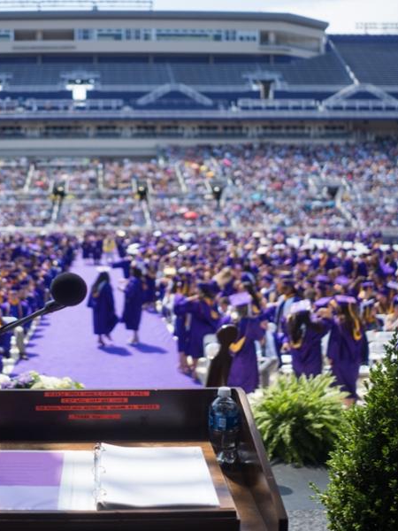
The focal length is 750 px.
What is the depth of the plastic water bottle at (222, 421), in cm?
293.8
